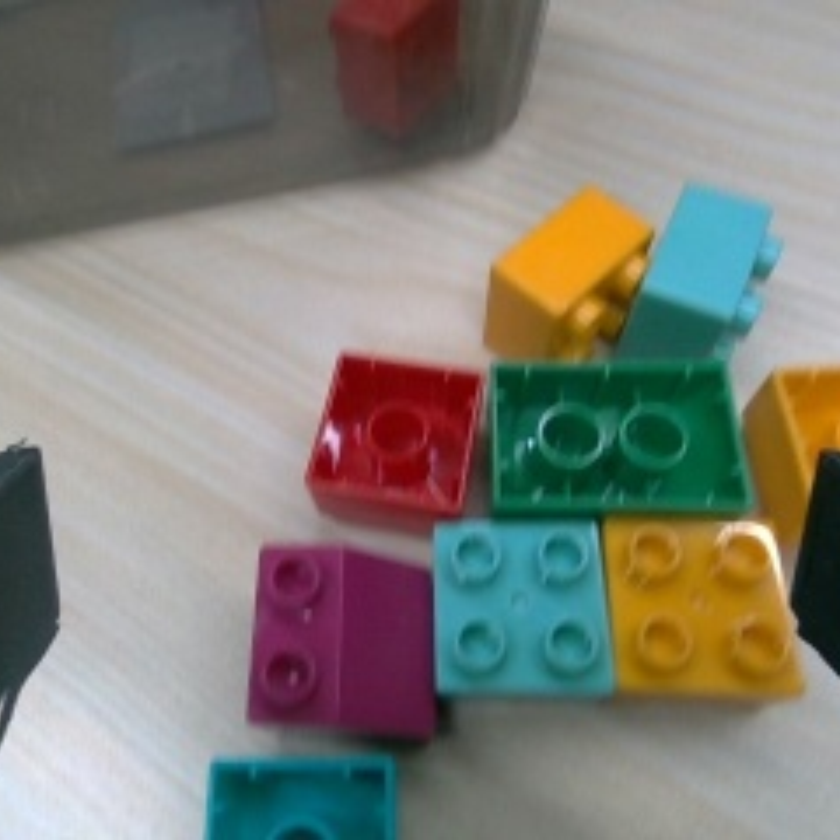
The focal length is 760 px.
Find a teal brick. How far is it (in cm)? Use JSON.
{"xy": [516, 568], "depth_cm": 14.4}
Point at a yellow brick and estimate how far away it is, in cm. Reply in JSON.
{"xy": [568, 274], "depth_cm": 15.9}
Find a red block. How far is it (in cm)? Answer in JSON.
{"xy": [397, 36], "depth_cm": 17.4}
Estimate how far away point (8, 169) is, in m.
0.19
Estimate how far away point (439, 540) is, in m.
0.15
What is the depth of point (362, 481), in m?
0.16
